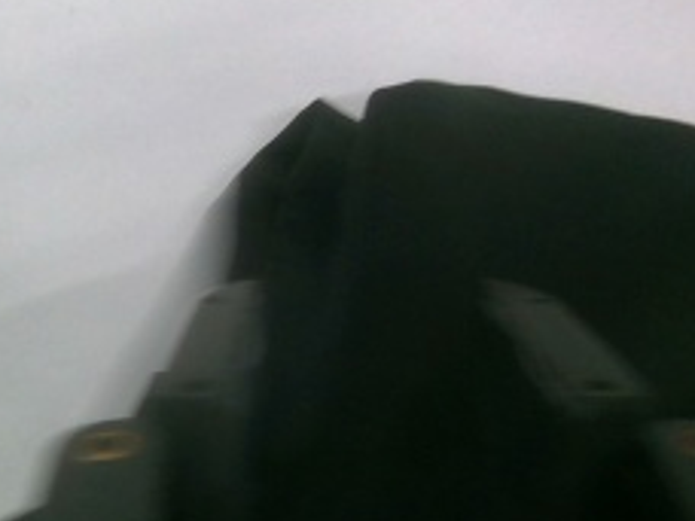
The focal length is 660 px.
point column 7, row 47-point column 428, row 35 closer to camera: Point column 7, row 47.
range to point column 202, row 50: 15.8cm.
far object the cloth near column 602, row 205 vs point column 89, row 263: The cloth near column 602, row 205.
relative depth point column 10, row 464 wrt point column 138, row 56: -4.5cm.
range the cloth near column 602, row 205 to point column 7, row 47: 13.8cm.
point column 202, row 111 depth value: 15.0cm.
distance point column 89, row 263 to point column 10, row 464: 4.0cm.
